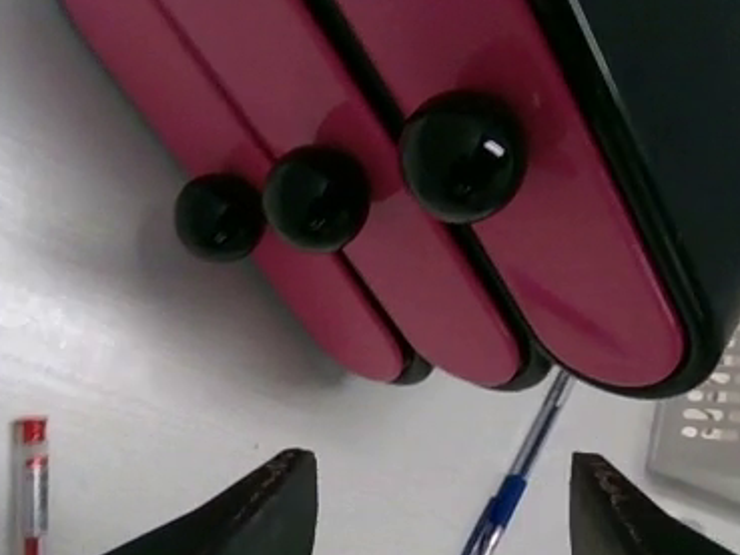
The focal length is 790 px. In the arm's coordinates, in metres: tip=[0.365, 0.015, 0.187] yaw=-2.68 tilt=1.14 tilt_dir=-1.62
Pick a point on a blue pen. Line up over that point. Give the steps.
Blue pen: pixel (508, 485)
Where the gripper would land: (83, 435)
Offset right in the picture ~ 0.214 m
Offset up in the picture ~ -0.032 m
Picture right, in the arm's axes = (cos(yaw), sin(yaw)) = (cos(-2.68), sin(-2.68)) = (-0.895, -0.445)
Picture up, in the arm's axes = (-sin(yaw), cos(yaw)) = (0.445, -0.895)
Move = offset right * picture right + offset up * picture up = 0.214 * (-0.895, -0.445) + (-0.032) * (0.445, -0.895) = (-0.206, -0.067) m
Target = tip + move = (0.365, 0.015) + (-0.206, -0.067) = (0.159, -0.052) m
Distance to move = sqrt((-0.206)**2 + (-0.067)**2) = 0.217 m
Lined up before the move (within 0.02 m)? 0.217 >= 0.02, so no
